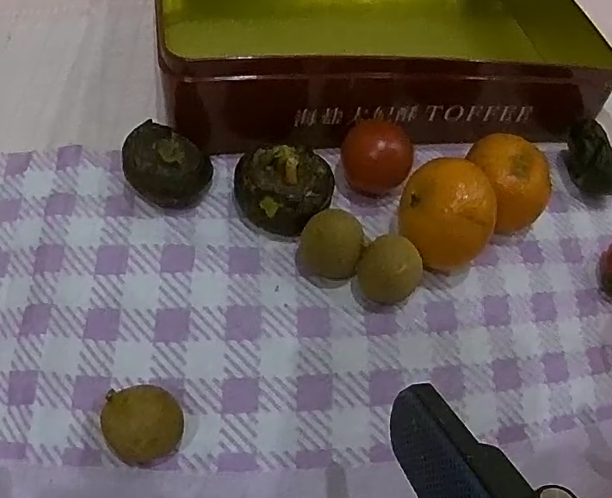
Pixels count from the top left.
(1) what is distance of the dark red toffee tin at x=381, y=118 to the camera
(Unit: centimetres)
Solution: 22.3 centimetres.
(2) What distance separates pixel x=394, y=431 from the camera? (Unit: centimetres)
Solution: 11.4 centimetres.
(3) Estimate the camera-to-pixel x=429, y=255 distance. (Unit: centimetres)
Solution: 19.5 centimetres.
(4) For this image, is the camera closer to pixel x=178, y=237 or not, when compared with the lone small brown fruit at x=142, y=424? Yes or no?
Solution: No.
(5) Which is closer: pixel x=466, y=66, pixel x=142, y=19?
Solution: Pixel x=466, y=66.
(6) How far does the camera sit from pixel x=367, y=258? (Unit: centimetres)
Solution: 19.0 centimetres.
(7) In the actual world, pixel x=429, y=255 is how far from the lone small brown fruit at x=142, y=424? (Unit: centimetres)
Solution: 11.7 centimetres.
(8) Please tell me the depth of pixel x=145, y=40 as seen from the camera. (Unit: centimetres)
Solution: 26.7 centimetres.
